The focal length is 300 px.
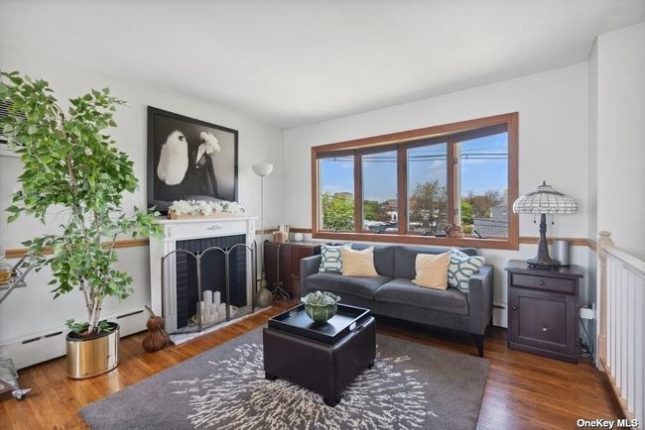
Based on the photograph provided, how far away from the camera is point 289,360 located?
6.75 feet

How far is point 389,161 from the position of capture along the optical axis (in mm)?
4090

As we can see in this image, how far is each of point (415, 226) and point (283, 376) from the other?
2510mm

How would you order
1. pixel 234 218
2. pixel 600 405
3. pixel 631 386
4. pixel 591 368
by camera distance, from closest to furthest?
pixel 631 386, pixel 600 405, pixel 591 368, pixel 234 218

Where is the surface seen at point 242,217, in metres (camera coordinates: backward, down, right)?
(-3.83, 0.03, -1.02)

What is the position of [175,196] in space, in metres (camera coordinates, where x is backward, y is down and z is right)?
(-3.43, -0.21, -1.69)

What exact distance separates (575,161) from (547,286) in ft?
4.01

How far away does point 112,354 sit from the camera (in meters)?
2.43

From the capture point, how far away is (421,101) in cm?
363

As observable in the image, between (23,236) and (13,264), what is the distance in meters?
0.23

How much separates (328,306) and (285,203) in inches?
119

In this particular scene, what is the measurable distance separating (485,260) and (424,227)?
0.81m

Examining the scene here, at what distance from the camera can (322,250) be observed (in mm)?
3820

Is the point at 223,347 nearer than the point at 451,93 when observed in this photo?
Yes

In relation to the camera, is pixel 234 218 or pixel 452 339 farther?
pixel 234 218

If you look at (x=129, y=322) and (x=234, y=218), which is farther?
(x=234, y=218)

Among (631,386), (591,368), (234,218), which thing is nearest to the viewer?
(631,386)

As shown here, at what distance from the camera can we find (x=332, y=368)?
1870mm

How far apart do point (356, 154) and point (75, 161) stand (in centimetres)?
318

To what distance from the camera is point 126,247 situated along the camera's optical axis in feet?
9.95

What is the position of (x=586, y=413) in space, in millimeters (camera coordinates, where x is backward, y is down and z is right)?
(-1835, 1219, 1620)

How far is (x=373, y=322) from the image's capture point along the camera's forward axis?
2.34 metres

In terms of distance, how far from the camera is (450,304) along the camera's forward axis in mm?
2664
